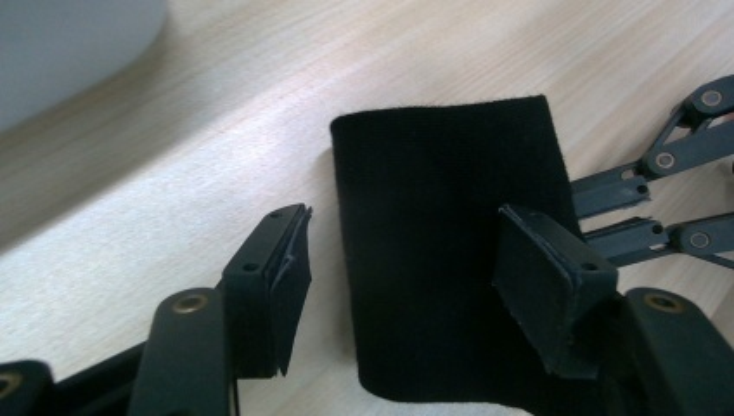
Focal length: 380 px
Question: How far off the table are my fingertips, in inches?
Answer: The tool tip's height over the table is 0.9 inches.

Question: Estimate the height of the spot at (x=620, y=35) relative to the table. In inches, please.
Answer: The spot at (x=620, y=35) is 0.0 inches above the table.

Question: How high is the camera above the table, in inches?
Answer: The lens's height over the table is 5.0 inches.

